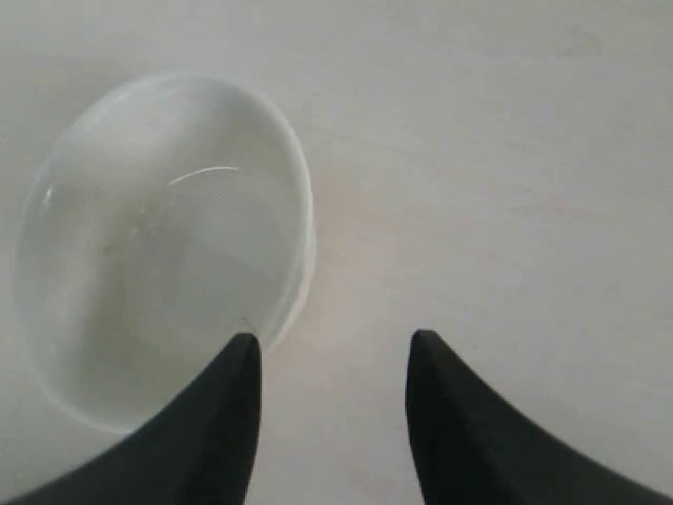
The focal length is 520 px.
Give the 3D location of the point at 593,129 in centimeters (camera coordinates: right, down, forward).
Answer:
(8.6, -3.4, 17.4)

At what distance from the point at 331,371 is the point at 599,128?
0.12m

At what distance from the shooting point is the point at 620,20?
7.11 inches

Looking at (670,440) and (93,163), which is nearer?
(670,440)

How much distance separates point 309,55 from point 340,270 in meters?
0.10

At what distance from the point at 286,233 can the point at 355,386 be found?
66mm

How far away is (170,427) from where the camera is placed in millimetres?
77

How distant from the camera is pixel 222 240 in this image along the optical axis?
22.1 cm

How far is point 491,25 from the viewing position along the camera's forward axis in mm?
200

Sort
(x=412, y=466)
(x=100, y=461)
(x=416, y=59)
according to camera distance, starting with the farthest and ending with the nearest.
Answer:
1. (x=416, y=59)
2. (x=412, y=466)
3. (x=100, y=461)

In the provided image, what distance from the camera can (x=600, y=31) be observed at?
18.2 centimetres

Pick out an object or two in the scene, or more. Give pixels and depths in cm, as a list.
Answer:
- white bowl (159, 242): 23.5 cm

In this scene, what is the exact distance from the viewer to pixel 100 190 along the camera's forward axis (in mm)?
221

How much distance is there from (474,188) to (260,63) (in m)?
0.12

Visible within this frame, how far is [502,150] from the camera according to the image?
18.5cm

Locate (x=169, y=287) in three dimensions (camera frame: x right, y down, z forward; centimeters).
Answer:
(-7.2, 2.4, 22.6)

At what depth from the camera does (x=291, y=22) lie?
239 mm

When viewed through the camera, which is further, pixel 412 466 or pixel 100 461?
pixel 412 466
